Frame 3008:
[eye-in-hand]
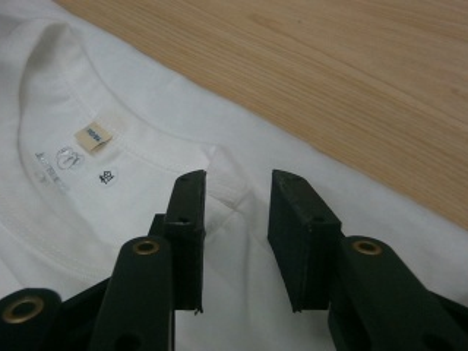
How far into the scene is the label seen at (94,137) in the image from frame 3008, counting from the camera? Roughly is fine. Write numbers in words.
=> fifteen centimetres
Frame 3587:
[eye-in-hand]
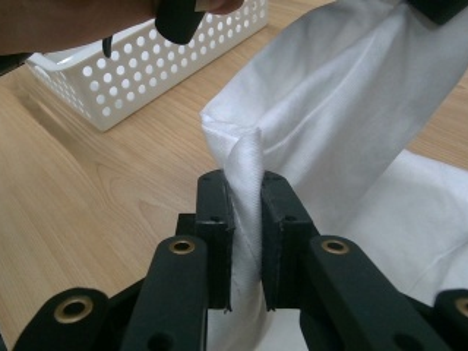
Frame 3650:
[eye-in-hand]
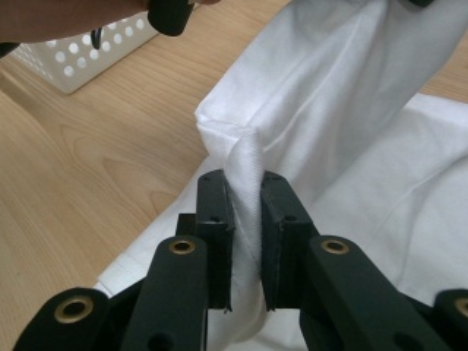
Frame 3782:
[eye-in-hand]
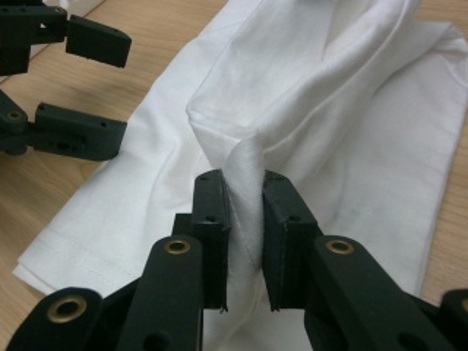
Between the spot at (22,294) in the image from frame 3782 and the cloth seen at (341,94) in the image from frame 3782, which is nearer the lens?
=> the cloth seen at (341,94) in the image from frame 3782
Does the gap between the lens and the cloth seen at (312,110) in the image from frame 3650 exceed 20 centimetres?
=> no
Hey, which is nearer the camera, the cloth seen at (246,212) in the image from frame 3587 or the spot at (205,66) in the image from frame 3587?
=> the cloth seen at (246,212) in the image from frame 3587
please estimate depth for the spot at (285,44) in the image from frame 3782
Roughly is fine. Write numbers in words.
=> fifteen centimetres
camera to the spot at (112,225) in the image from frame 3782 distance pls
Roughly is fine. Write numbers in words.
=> sixteen centimetres
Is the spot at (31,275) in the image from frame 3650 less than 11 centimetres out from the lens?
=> no
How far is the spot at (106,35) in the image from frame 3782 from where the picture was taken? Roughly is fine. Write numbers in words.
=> twenty-one centimetres
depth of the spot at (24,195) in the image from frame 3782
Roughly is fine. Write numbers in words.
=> nineteen centimetres
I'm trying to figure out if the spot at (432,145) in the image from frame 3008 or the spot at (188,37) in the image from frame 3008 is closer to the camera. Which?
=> the spot at (432,145) in the image from frame 3008
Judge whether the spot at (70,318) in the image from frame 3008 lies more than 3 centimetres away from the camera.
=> yes
